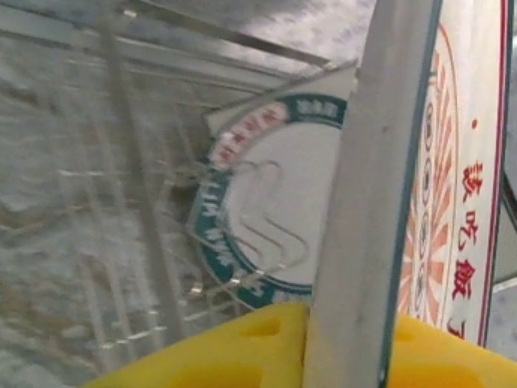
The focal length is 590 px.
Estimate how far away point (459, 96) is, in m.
0.165
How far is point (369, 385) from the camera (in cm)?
5.7
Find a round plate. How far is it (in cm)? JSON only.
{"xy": [261, 195], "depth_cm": 48.3}
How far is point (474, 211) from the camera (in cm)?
19.4
